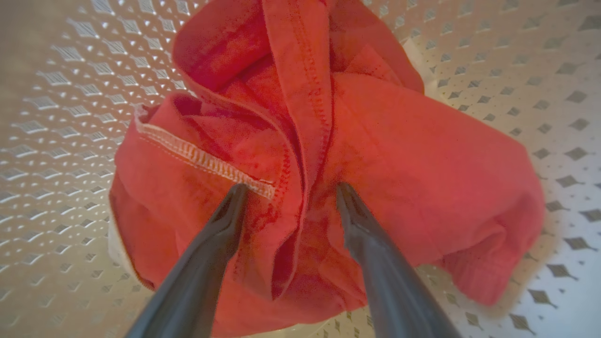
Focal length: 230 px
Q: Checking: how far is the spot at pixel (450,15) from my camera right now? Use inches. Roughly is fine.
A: 7 in
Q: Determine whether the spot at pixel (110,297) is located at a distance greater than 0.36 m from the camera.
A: no
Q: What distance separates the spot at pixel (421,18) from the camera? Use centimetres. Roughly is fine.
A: 19 cm
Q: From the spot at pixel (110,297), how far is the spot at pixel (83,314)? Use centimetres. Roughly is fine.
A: 2 cm
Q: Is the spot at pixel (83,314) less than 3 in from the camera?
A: no
